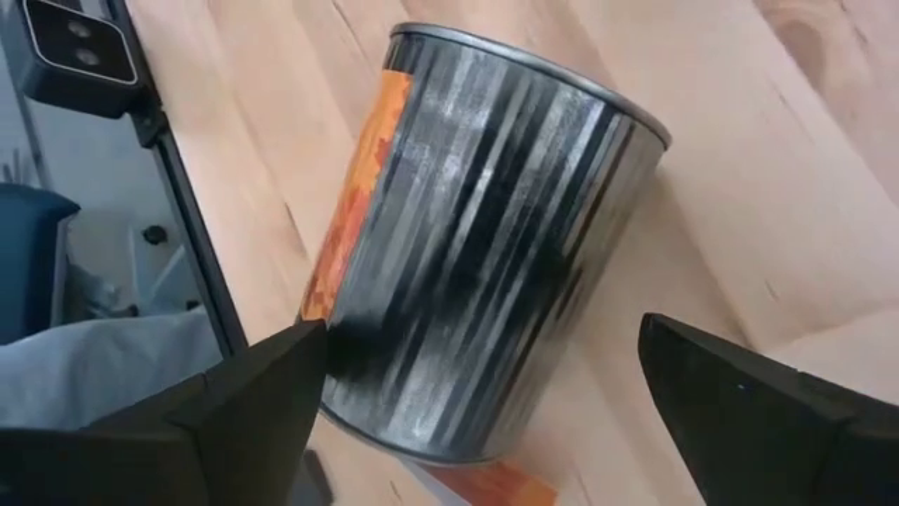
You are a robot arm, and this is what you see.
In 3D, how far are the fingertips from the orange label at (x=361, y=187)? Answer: 46mm
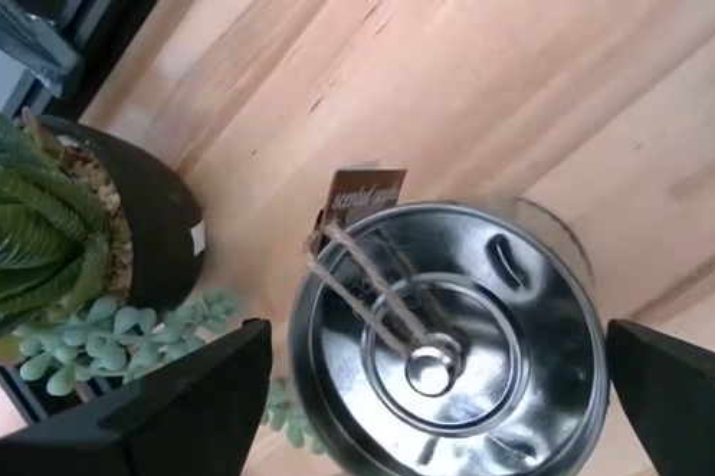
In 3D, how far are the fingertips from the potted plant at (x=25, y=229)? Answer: 125mm
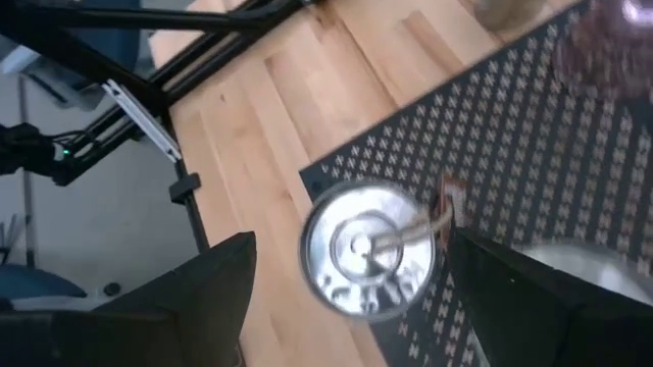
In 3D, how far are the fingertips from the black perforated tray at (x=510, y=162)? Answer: 189mm
